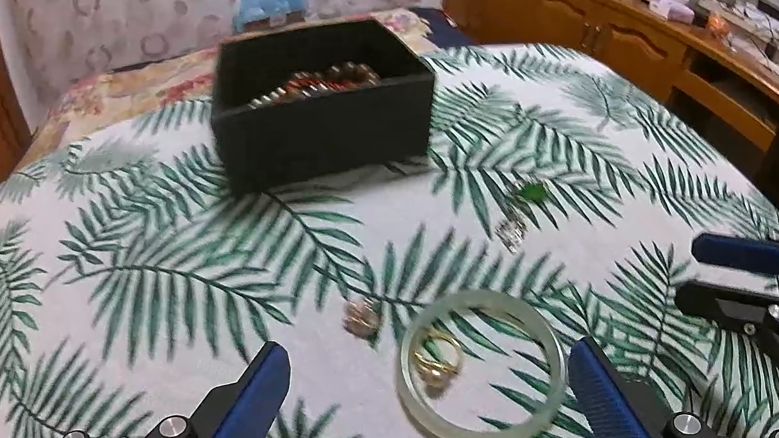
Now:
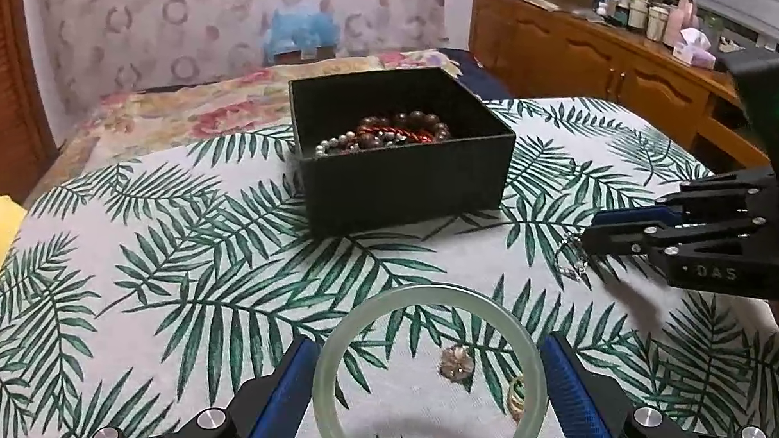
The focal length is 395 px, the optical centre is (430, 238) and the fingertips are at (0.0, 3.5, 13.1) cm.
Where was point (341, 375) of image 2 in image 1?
[247, 333]
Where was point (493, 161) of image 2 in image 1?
[413, 106]
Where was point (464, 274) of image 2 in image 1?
[381, 225]
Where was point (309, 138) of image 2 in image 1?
[238, 97]
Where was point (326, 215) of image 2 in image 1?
[242, 171]
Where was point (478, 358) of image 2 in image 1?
[386, 312]
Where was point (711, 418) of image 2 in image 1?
[662, 383]
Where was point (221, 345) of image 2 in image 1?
[143, 307]
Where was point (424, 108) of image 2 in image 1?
[356, 60]
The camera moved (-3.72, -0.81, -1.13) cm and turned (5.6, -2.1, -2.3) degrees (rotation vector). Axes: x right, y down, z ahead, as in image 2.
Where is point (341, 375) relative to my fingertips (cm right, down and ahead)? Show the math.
Same point in image 1: (247, 333)
Lens distortion: too large to triangulate
Estimated depth: about 16.8 cm
Right of the camera: about -4.0 cm
Down from the camera: about 6.2 cm
From the fingertips = (right, down, depth) - fingertips = (-4.0, 6.2, 16.8) - (0.0, 3.5, 13.1) = (-4.0, 2.7, 3.7) cm
Would the fingertips close on that exact spot? no
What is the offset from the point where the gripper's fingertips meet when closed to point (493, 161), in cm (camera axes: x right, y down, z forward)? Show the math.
Same point in image 1: (413, 106)
Lens distortion: small
With the camera's turn undone = (413, 106) rotated by (-5.6, 2.1, 2.3) degrees = (432, 147)
Shift in x = 432 - 493 = -61 px
Pixels from centre = 432 - 430 = 2 px
Depth = (focal length * move right - pixels from centre * move ahead) / shift = (395 * (-3.72) - 2 * (-1.13)) / (-61) = (-1469.4 - (-2.26)) / (-61) = -1467.14 / (-61) = 24.1 cm
Right of the camera = (x - centre x) * depth / focal length = (493 - 430) * 24.1 / 395 = 3.8 cm
Down from the camera = (y - centre y) * depth / focal length = (161 - 238) * 24.1 / 395 = -4.7 cm
From the fingertips = (right, down, depth) - fingertips = (3.8, -4.7, 24.1) - (0.0, 3.5, 13.1) = (3.8, -8.2, 11.0) cm
Would the fingertips close on that exact spot? no
